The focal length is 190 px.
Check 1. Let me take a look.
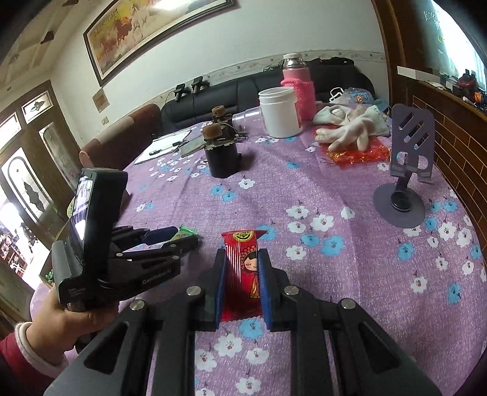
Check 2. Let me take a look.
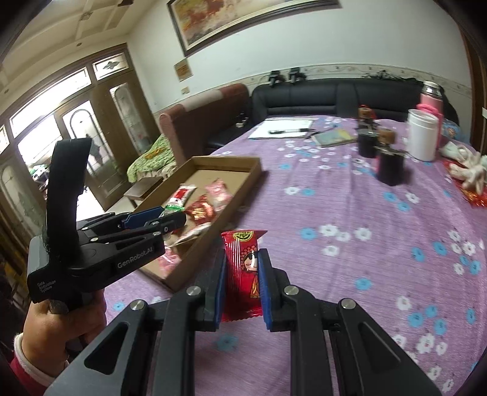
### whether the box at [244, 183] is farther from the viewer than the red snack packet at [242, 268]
Yes

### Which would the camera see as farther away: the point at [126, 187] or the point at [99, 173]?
point at [126, 187]

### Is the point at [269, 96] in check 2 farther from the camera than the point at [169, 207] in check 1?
Yes

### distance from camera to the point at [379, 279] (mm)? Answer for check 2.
159

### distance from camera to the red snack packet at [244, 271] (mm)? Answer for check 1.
106

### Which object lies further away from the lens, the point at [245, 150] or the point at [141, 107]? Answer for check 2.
point at [141, 107]

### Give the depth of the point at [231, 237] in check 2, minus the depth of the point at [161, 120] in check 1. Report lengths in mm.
-1418

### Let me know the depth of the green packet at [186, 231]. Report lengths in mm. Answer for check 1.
253

